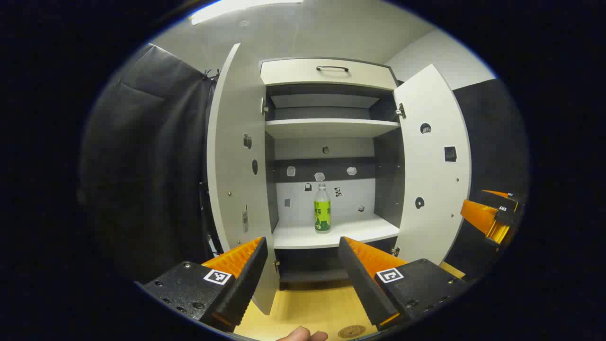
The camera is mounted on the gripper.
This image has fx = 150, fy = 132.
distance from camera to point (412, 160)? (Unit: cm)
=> From the viewpoint of this photo, point (412, 160) is 37.9 centimeters away.
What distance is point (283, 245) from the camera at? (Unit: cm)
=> The estimated depth of point (283, 245) from the camera is 44.2 centimeters.
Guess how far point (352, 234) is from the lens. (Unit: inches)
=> From where the picture was taken, point (352, 234) is about 19.5 inches away.
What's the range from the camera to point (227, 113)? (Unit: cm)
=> In camera coordinates, point (227, 113) has a depth of 20.3 centimeters.
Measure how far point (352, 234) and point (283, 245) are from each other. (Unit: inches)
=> Between point (352, 234) and point (283, 245), the distance is 9.9 inches.
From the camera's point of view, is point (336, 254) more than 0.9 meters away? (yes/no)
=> No.
